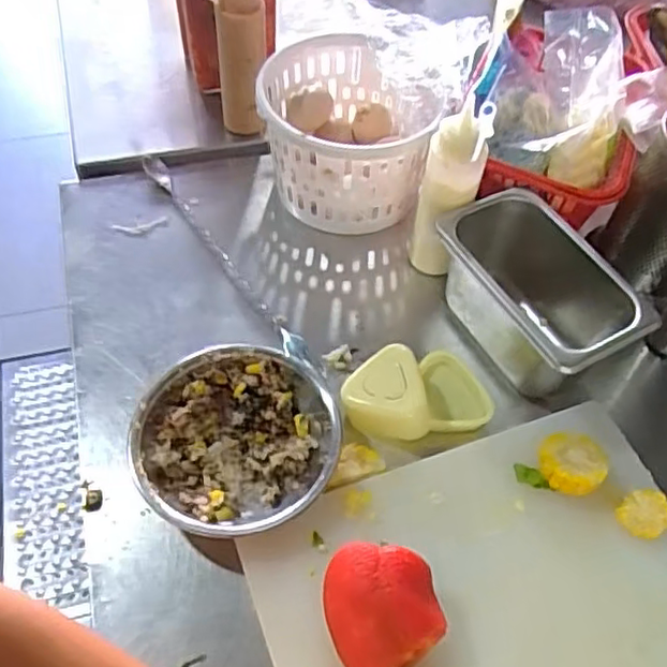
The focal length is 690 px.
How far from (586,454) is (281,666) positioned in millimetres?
257

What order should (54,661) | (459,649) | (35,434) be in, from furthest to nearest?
(35,434), (459,649), (54,661)

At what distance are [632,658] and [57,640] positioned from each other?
1.150 feet

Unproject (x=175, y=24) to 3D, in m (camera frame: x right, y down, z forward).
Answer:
(-0.182, -0.356, 0.799)

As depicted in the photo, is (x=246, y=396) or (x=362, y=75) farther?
(x=362, y=75)

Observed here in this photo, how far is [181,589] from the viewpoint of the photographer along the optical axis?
49.2cm

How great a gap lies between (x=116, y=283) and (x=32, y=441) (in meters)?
0.812

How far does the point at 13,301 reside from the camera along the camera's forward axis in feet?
4.561

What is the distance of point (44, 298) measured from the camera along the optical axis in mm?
1383

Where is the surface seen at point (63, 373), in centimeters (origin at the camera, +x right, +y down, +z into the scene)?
(-52.1, 7.7, 135.7)

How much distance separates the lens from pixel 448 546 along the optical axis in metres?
0.493

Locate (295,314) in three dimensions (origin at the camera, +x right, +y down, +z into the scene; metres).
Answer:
(-0.033, -0.017, 0.610)

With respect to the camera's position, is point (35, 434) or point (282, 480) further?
point (35, 434)

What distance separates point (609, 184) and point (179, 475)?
42.5 cm

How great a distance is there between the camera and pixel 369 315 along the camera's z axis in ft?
2.037

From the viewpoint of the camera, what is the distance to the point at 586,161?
645 millimetres

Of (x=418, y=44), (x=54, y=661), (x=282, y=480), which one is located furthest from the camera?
(x=418, y=44)

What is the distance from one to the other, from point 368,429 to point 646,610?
226 mm

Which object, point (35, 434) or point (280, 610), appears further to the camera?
point (35, 434)

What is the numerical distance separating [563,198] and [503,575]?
1.051ft

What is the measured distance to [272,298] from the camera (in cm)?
61.6

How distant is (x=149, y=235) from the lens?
0.647m

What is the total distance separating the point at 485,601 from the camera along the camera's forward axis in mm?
477
